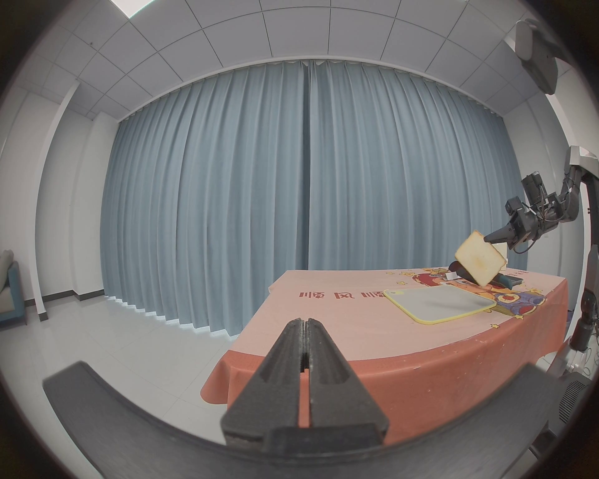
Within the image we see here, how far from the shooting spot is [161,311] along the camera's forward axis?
126.1cm

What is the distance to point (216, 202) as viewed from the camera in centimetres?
123.5

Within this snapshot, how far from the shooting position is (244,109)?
1225mm

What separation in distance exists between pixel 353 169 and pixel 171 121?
2.04 m

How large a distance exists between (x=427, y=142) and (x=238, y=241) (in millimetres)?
1865

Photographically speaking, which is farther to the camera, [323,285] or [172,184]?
[172,184]

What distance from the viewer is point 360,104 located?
115.2cm

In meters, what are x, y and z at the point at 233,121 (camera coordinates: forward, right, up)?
(1.228, -0.617, 1.077)

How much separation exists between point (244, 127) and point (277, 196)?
0.76 meters

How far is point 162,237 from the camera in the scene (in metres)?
1.26

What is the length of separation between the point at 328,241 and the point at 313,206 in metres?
0.28

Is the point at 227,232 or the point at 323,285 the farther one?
the point at 227,232

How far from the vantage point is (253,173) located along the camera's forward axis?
119.8cm

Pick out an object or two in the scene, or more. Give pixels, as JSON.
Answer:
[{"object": "bread", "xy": [478, 257]}]

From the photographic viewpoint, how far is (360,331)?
24.4 centimetres

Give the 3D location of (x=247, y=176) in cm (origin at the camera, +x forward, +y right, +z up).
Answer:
(121.4, -42.0, 50.0)

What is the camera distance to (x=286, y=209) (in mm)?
1193
